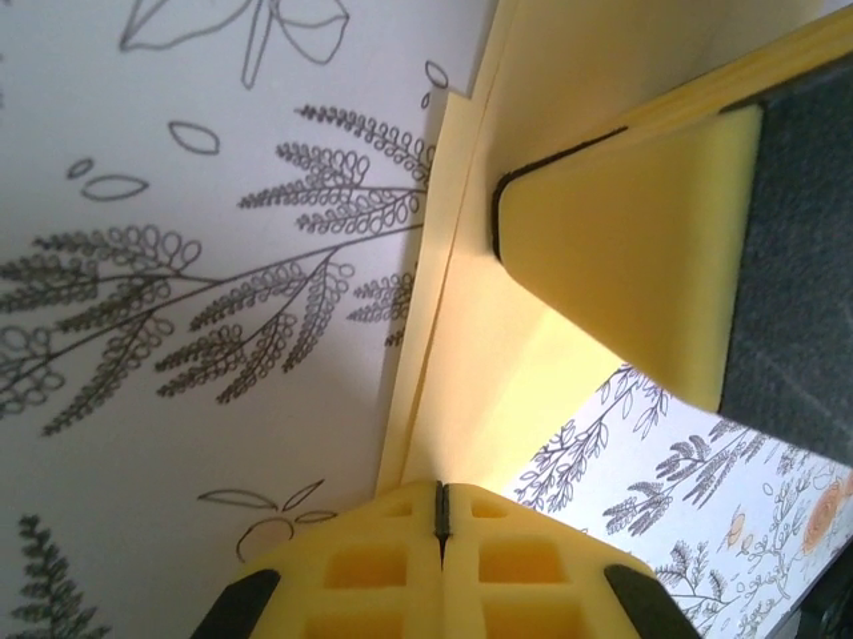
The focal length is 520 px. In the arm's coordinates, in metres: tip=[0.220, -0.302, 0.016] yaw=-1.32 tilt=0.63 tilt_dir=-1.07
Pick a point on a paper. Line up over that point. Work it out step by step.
Paper: pixel (504, 369)
Going straight down, the gripper lands at: (429, 500)
Error right in the picture: about 0.017 m
Error up in the picture: about 0.022 m
Picture right, in the arm's axes = (cos(yaw), sin(yaw)) = (cos(-1.32), sin(-1.32)) = (0.248, -0.969)
Picture up, in the arm's axes = (-sin(yaw), cos(yaw)) = (0.969, 0.248)
Move = error right * picture right + error up * picture up = 0.017 * (0.248, -0.969) + 0.022 * (0.969, 0.248) = (0.026, -0.011) m
Target = tip + move = (0.220, -0.302) + (0.026, -0.011) = (0.246, -0.313) m
Length of the move = sqrt(0.026^2 + (-0.011)^2) = 0.028 m
Already lined up (within 0.02 m)? 0.028 >= 0.02, so no
